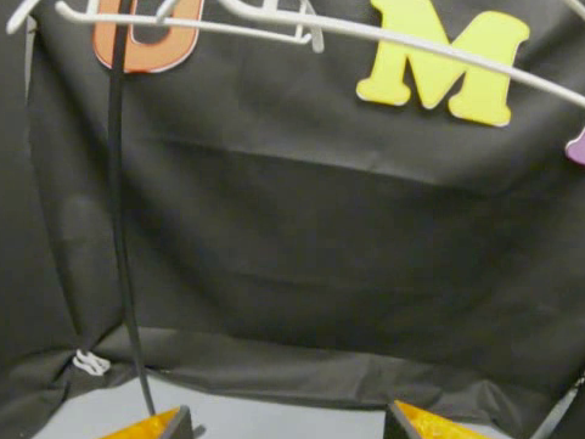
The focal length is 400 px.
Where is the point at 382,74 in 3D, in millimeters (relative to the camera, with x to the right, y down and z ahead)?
(172, -320, 693)

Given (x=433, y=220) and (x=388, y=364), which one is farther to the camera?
(x=388, y=364)

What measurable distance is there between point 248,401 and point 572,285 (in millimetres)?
964

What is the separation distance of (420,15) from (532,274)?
26.14 inches

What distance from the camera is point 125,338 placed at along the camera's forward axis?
3.610 ft

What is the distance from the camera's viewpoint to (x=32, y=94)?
776 mm

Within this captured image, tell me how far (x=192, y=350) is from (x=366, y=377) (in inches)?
20.25

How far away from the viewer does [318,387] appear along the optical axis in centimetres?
100.1

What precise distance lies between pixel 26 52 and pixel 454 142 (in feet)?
3.336

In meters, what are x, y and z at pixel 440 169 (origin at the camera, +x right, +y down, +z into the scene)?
(0.298, -0.118, 0.740)

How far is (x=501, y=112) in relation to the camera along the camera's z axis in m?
0.669

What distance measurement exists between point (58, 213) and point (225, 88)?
592 millimetres

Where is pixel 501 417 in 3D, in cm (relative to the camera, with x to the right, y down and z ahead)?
(59.8, 62.6, 85.2)

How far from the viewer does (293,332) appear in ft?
3.208

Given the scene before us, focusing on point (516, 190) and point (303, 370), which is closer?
point (516, 190)

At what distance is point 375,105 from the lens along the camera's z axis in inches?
28.29

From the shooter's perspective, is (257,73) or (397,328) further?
(397,328)

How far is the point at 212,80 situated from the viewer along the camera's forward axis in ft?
2.392

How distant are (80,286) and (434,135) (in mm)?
1031

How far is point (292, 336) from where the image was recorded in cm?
98.4

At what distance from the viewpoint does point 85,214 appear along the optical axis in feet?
3.007
